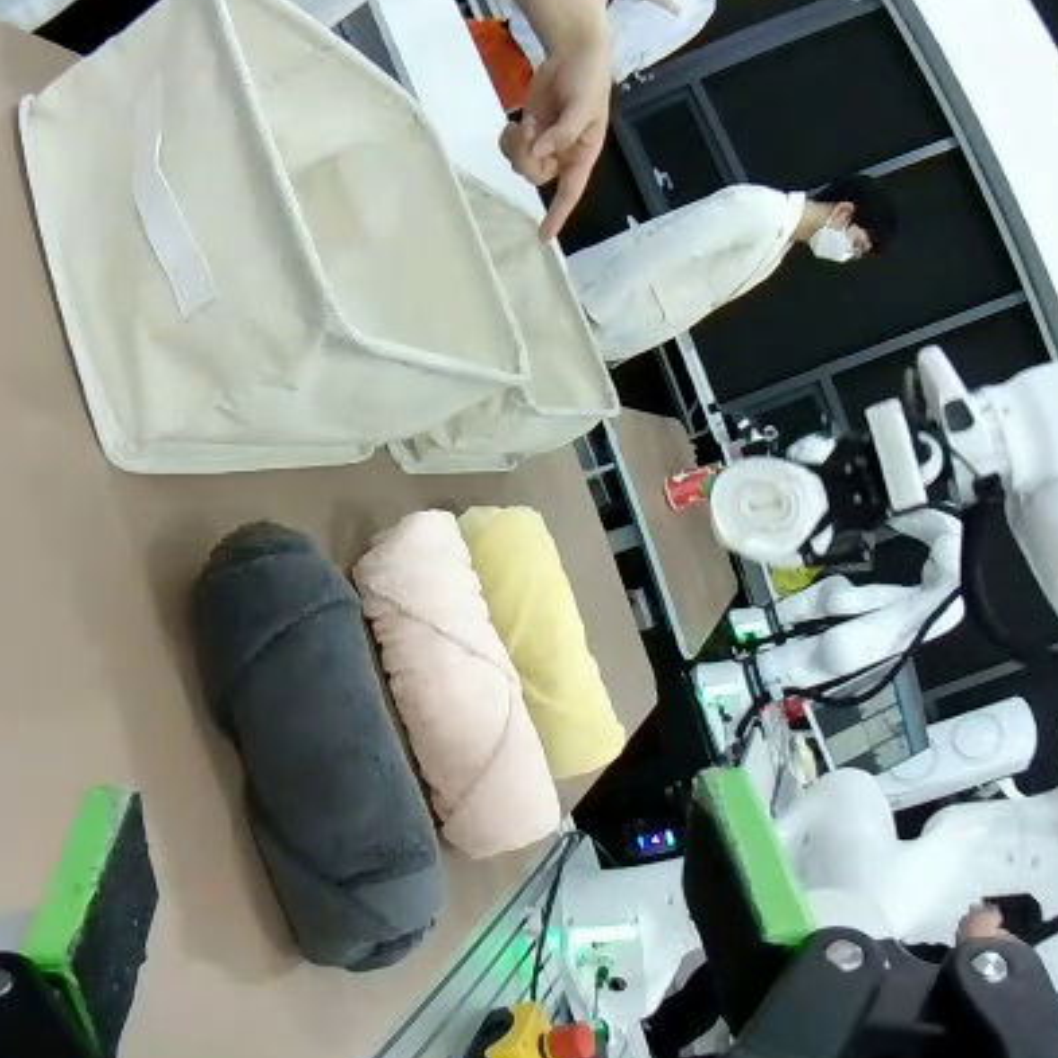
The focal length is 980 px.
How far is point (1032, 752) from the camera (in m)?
3.743
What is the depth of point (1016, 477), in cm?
65.6
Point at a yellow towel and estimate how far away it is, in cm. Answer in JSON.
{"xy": [534, 612], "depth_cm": 73.3}
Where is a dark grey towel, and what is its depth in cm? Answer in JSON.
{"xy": [343, 833], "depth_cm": 41.4}
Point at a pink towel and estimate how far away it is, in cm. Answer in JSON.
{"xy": [445, 658], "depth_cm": 58.2}
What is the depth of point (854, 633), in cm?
200.0
